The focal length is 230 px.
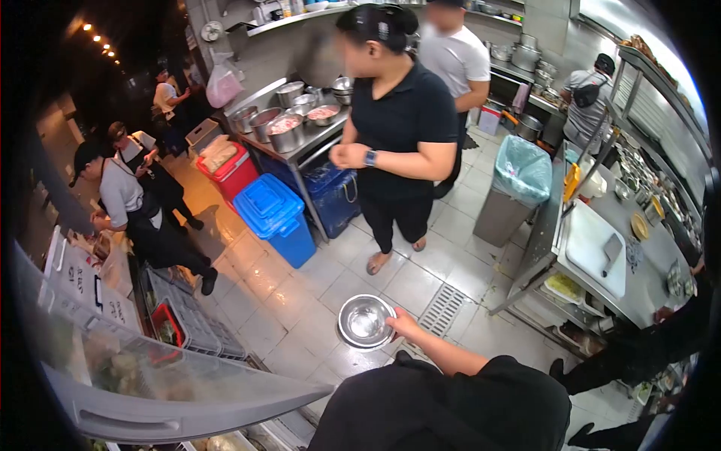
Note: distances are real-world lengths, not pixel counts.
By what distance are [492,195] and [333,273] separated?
122.3 cm

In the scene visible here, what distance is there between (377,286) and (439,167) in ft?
3.538

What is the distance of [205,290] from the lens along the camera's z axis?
1.538 meters

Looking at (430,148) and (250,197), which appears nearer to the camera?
(430,148)

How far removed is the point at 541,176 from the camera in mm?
1171

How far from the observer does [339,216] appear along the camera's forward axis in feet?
5.309

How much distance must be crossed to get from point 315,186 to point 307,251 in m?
0.508

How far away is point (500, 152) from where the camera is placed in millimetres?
1251

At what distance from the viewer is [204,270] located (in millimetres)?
1654

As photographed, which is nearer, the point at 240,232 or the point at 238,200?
the point at 238,200

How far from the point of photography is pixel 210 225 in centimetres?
205.6

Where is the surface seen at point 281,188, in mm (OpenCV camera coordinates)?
(-511, -228, 1261)

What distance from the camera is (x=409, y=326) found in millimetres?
558

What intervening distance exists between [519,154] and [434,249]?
38.50 inches

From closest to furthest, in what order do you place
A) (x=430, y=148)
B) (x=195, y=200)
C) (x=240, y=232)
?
1. (x=430, y=148)
2. (x=240, y=232)
3. (x=195, y=200)

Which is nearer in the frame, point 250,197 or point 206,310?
point 250,197

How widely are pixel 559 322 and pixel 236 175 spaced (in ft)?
7.578

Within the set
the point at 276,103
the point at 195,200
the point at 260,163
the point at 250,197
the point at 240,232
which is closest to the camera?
the point at 250,197

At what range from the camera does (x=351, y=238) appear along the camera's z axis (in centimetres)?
178.0

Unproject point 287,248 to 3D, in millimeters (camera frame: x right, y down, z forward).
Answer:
(-541, 132, 1458)

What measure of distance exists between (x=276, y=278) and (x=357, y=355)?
841 mm

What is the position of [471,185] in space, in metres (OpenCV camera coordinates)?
(0.965, -0.405, 2.007)

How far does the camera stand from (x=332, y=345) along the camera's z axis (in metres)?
1.346
